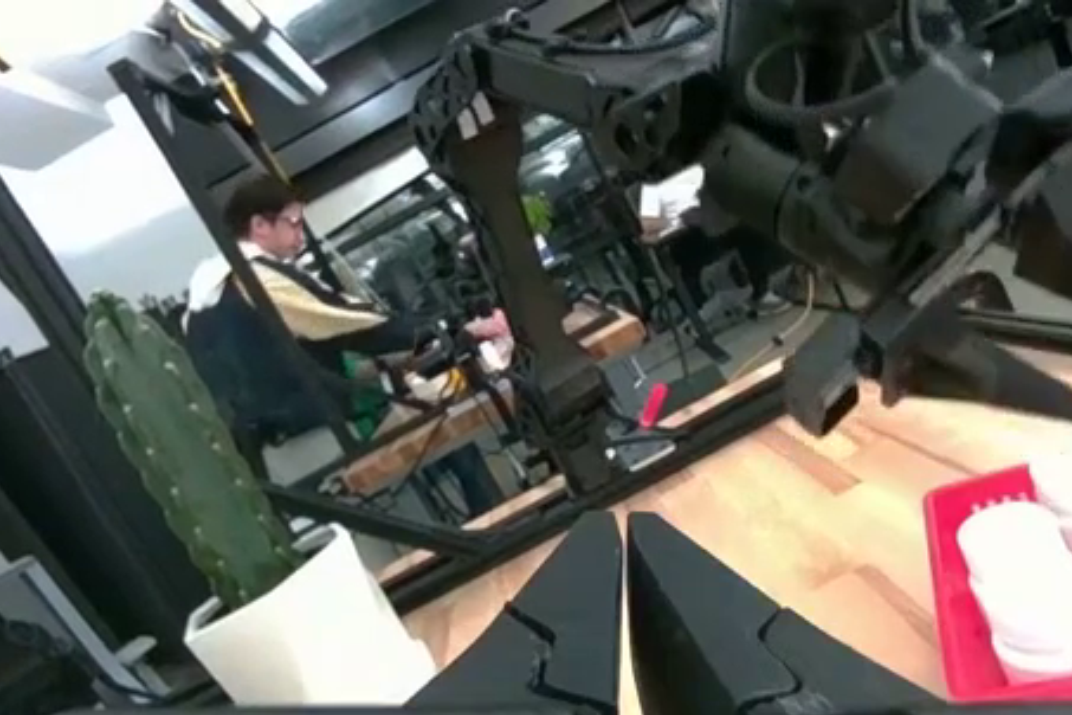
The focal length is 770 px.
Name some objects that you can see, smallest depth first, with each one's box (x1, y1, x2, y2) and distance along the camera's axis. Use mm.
white plastic container: [956, 502, 1067, 582]; 297 mm
green cactus: [85, 294, 301, 611]; 516 mm
white plant pot: [185, 526, 435, 706]; 538 mm

